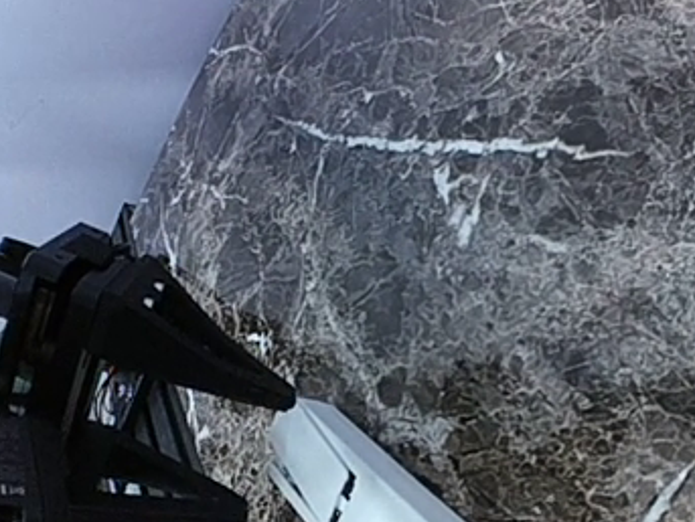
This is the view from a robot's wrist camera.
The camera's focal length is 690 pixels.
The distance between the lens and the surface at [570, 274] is 202 millimetres.
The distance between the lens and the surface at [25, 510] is 138 millimetres.
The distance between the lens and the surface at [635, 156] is 196 millimetres.
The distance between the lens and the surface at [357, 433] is 246 millimetres.
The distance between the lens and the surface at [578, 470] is 177 millimetres.
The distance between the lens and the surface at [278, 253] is 374 millimetres.
